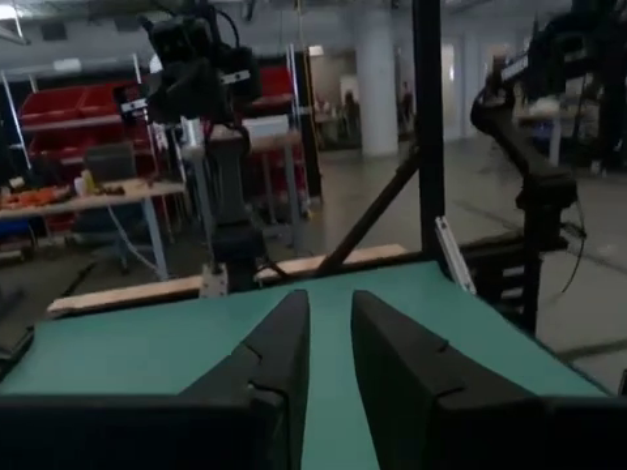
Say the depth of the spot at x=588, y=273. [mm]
2589 mm.
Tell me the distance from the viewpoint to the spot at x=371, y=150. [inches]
216.1 in.
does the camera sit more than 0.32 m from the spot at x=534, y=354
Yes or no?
Yes.
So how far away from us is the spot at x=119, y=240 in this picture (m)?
3.332 m.
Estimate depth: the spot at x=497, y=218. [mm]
3665 mm.
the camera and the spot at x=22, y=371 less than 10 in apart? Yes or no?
No.
